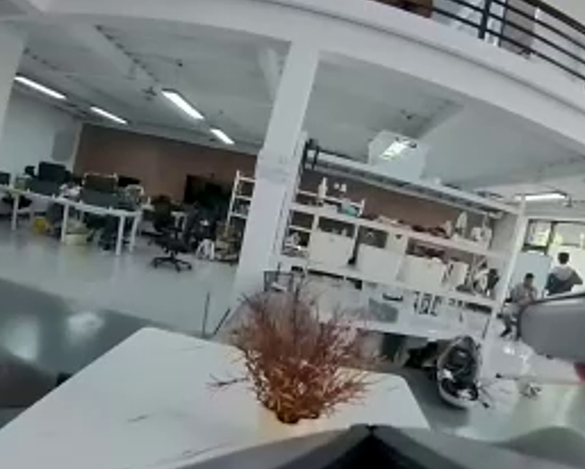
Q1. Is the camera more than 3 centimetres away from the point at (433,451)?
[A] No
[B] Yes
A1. B

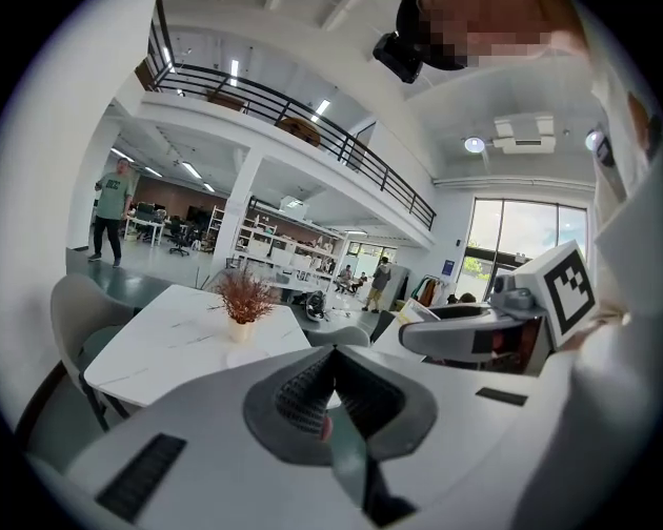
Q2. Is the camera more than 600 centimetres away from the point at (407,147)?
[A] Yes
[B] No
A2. B

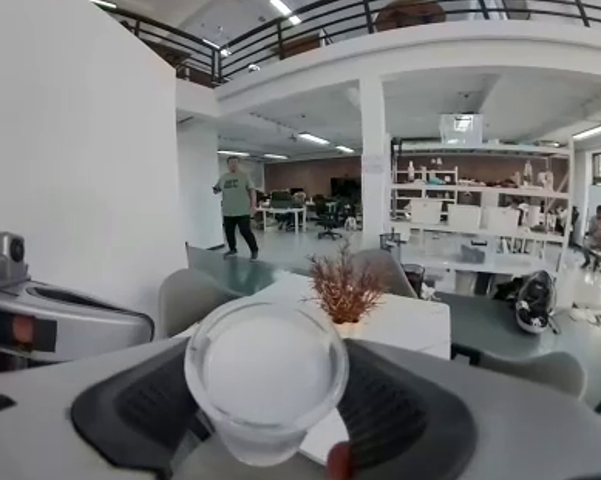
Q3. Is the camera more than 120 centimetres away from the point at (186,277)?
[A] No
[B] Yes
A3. A

